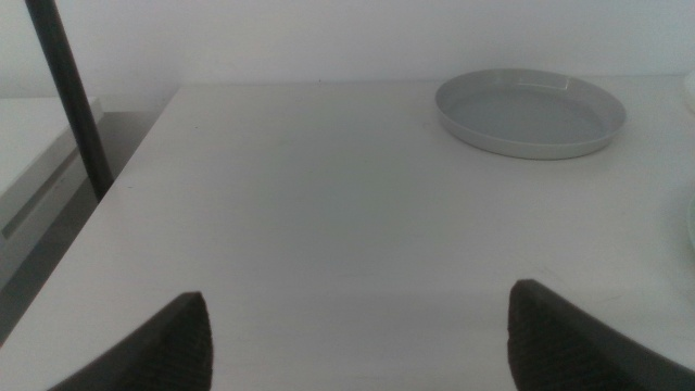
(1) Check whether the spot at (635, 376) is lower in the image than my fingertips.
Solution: yes
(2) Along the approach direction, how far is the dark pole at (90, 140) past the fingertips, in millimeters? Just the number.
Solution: 316
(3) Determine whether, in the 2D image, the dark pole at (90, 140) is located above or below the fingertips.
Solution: above
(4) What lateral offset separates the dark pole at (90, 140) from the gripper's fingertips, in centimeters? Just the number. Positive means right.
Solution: -22.4
